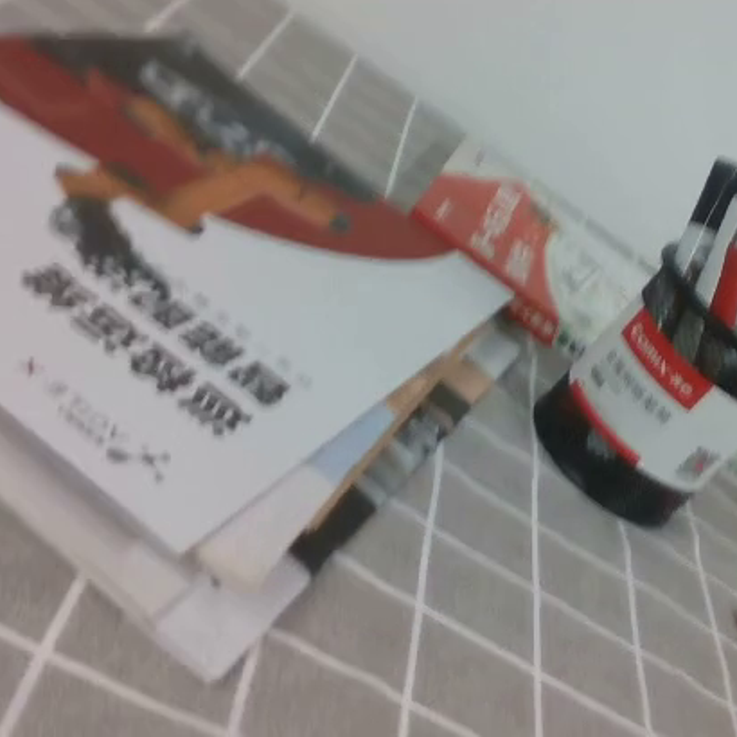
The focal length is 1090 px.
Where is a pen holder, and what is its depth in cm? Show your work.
Pixel: (648, 414)
Endpoints: (608, 329), (732, 454)
Apparent size = √((732 - 608)² + (454 - 329)²) = 176 px
Actual size ≈ 7.3 cm
Distance from the camera = focal length · actual size / apparent size = 1090 · 7.3 / 176 = 45.2 cm
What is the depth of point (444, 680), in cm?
32.2
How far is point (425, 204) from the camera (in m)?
0.544
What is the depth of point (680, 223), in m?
0.788
